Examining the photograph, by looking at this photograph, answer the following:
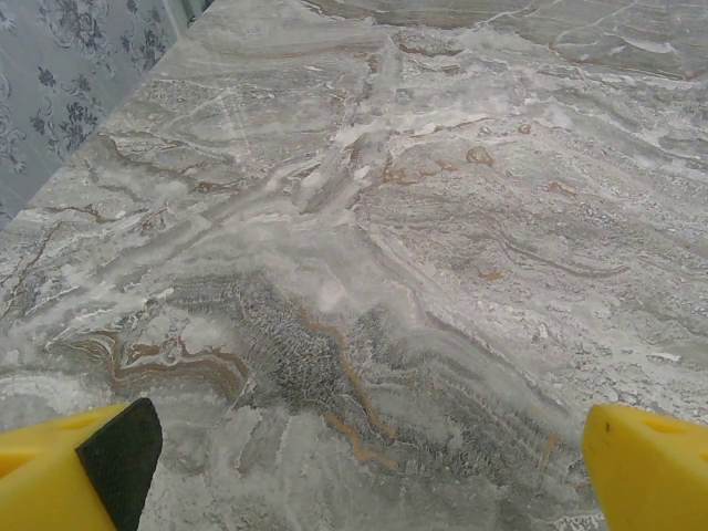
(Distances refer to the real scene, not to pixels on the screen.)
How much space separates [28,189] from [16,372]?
182 mm

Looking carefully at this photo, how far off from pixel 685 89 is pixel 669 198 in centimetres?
9.5

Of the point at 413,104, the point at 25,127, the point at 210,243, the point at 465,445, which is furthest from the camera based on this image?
the point at 25,127

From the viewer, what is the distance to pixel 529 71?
268mm

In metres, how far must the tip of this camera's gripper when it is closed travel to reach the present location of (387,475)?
0.06

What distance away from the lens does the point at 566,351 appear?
15.6 centimetres

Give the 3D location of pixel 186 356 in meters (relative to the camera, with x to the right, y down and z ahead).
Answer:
(-0.068, 0.035, 0.169)

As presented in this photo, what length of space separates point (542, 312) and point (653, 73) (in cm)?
19.0

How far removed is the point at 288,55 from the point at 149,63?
169mm

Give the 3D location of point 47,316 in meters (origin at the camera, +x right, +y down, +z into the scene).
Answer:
(-0.136, 0.022, 0.187)

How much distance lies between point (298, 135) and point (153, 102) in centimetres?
11.4

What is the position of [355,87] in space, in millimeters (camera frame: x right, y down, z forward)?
(-2, -112, 273)

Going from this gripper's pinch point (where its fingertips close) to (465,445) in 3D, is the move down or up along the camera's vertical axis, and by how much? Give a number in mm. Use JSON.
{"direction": "down", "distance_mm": 23}

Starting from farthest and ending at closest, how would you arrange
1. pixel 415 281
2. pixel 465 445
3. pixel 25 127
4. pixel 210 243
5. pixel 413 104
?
pixel 25 127 → pixel 413 104 → pixel 210 243 → pixel 415 281 → pixel 465 445

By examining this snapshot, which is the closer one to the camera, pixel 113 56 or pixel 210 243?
pixel 210 243

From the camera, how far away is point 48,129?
306 mm

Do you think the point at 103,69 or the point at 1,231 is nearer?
the point at 1,231

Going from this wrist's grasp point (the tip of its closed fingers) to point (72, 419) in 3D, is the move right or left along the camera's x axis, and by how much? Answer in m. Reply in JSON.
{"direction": "left", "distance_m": 0.056}

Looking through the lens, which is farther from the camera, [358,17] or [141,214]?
[358,17]

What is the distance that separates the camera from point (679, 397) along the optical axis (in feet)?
0.47

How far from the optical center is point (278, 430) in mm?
149

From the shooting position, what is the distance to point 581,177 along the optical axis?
0.21 metres

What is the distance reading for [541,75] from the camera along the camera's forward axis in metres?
0.26

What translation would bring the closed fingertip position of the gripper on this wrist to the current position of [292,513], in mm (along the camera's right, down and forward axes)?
(-22, 41, 40)

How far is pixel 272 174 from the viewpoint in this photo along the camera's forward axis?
0.754 feet

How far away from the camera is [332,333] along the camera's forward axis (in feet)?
0.56

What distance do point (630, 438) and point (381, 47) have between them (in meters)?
0.29
